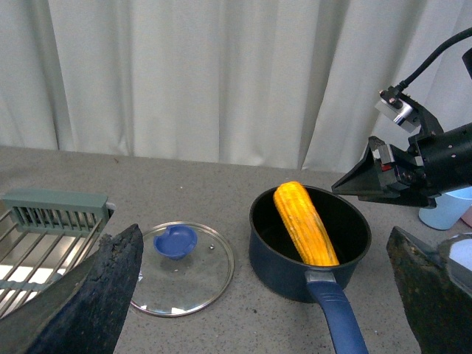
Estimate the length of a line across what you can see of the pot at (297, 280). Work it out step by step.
Physical size ≈ 13.5 cm
Edge pixels: (253, 268), (353, 270)
Size in the image = √((353 - 253)² + (270 - 268)²) = 100 px
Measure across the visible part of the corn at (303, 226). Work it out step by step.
Physical size ≈ 4.7 cm
Edge pixels: (289, 234), (320, 219)
Size in the image = √((320 - 289)² + (234 - 219)²) = 34 px
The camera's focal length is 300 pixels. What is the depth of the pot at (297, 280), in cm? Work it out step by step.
Distance from the camera = focal length · physical size / size in the image = 300 · 13.5 / 100 = 40.5 cm
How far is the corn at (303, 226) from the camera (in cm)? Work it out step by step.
Distance from the camera = focal length · physical size / size in the image = 300 · 4.7 / 34 = 41.5 cm
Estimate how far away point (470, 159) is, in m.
0.252
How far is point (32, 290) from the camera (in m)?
0.448
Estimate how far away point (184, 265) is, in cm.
44.1
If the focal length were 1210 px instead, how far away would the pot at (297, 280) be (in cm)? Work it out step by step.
Distance from the camera = focal length · physical size / size in the image = 1210 · 13.5 / 100 = 163.3 cm
